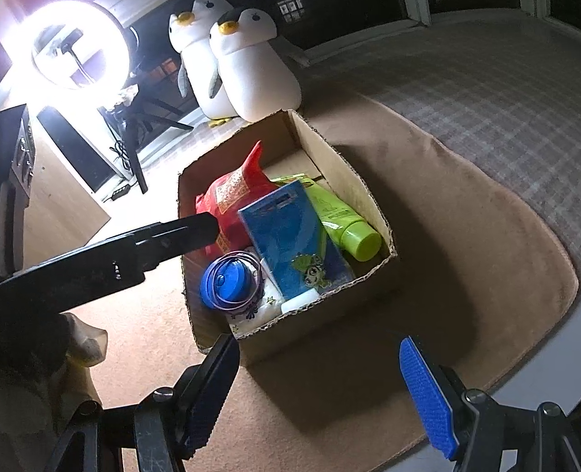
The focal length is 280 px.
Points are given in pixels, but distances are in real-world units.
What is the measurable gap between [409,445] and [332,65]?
0.670 m

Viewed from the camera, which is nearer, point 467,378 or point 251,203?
point 467,378

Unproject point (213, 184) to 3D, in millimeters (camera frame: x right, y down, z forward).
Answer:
(-83, -56, 293)

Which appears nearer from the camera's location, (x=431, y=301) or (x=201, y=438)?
(x=201, y=438)

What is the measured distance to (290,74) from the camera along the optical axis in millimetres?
388

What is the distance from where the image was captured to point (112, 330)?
1.122 feet

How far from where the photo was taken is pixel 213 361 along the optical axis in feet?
0.292

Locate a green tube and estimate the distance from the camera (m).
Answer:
[344,222], 0.223 m

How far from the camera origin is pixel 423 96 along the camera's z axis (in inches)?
14.61

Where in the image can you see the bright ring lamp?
(80, 49)

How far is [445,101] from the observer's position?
1.146ft

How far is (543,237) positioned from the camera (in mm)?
187

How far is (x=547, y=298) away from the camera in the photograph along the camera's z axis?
0.160 metres

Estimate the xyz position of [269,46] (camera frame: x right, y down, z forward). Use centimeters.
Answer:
(-3.8, -28.4, 35.0)

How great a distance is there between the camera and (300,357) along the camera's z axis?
0.223 metres

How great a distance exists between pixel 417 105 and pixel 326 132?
0.148 metres

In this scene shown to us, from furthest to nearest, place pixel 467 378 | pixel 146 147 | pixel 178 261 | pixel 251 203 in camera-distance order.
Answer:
pixel 146 147 → pixel 178 261 → pixel 251 203 → pixel 467 378

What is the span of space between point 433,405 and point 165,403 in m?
0.081

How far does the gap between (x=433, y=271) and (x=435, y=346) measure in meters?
0.067
